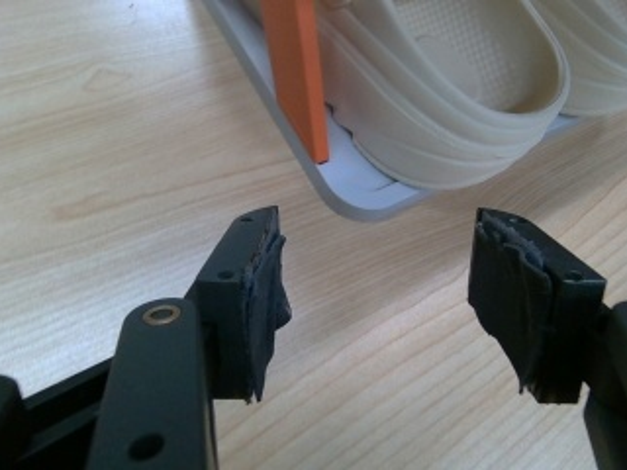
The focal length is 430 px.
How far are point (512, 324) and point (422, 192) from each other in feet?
0.386

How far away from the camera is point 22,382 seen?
0.145 metres

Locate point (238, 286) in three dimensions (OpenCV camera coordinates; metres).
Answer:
(-0.013, 0.009, 0.075)

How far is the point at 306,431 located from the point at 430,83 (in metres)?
0.135

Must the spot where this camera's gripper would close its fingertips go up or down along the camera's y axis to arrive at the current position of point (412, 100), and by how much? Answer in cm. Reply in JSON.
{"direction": "up", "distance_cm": 5.8}

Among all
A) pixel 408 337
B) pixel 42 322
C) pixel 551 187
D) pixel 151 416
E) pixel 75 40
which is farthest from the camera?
pixel 551 187

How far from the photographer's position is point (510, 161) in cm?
17.4

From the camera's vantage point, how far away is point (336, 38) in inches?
6.91

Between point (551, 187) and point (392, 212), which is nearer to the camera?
point (392, 212)

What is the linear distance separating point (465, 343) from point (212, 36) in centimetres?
19.4

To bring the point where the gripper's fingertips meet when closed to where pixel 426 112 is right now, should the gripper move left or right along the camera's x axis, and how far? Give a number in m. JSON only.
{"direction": "right", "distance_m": 0.027}

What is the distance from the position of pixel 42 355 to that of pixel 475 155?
0.173m

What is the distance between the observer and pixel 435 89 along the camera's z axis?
15.3cm

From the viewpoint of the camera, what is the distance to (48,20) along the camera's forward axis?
20.4cm

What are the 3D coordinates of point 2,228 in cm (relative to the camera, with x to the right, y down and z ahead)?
(-11.5, -0.3, 16.3)

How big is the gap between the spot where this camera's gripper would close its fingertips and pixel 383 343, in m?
0.073

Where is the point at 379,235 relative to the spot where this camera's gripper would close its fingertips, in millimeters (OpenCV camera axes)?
(15, -7, 81)

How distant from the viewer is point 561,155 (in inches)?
9.37

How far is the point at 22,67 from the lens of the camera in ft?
0.628

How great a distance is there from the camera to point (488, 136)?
157 mm

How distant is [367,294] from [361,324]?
13mm

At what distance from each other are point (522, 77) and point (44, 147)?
8.09 inches

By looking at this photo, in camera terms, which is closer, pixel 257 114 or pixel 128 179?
pixel 128 179

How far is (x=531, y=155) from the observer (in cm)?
23.3

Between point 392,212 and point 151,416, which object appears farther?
point 392,212

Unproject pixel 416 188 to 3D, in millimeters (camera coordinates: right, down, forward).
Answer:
(47, -21, 193)

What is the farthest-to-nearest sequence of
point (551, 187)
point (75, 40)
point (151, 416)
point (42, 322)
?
point (551, 187), point (75, 40), point (42, 322), point (151, 416)
